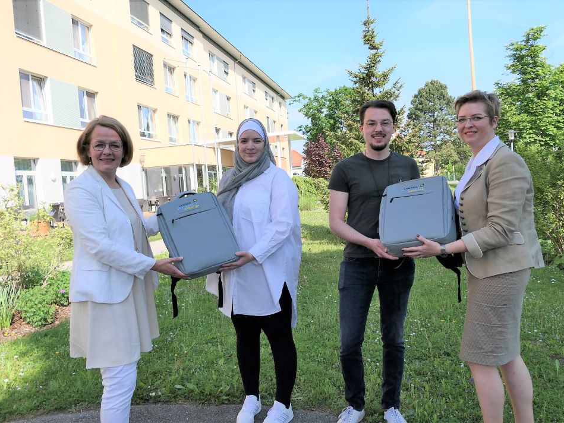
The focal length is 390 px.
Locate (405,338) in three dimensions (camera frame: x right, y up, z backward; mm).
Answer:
(1312, -1347, -4187)

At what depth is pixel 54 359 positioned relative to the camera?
12.8ft

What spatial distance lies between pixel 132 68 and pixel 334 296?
19.0 metres

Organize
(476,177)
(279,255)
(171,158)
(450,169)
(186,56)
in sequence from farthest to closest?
1. (450,169)
2. (186,56)
3. (171,158)
4. (279,255)
5. (476,177)

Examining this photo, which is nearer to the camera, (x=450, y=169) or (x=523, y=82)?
(x=523, y=82)

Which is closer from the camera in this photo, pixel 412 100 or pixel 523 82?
pixel 523 82

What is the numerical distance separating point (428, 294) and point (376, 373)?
2.62m

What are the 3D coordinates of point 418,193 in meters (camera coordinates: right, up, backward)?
(0.81, 0.10, -2.35)

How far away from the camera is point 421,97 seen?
7129cm

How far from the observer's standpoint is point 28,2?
14.9m

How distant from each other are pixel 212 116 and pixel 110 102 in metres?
9.95

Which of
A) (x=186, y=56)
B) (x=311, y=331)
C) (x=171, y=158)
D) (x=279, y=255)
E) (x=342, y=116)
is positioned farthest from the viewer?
(x=186, y=56)

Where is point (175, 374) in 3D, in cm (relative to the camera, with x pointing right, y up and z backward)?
(-96, -147, -352)

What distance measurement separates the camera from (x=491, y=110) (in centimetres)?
225

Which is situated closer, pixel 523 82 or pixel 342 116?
pixel 342 116

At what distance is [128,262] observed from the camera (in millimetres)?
2236

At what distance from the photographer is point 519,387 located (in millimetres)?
2236

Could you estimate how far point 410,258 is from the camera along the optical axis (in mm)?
2698

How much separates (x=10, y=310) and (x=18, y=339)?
61 centimetres

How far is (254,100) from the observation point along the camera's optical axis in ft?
129

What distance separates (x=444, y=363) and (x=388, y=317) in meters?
1.32

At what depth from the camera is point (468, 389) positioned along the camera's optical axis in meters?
3.16

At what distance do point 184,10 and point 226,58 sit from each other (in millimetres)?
7872
